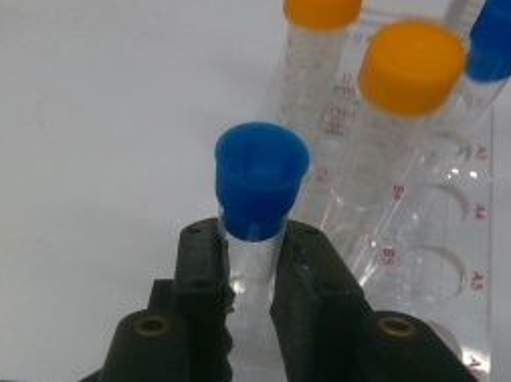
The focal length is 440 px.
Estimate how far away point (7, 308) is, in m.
0.203
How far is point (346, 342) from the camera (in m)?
0.077
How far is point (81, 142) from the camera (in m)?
0.252
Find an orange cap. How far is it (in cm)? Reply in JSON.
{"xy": [413, 67], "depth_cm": 9.3}
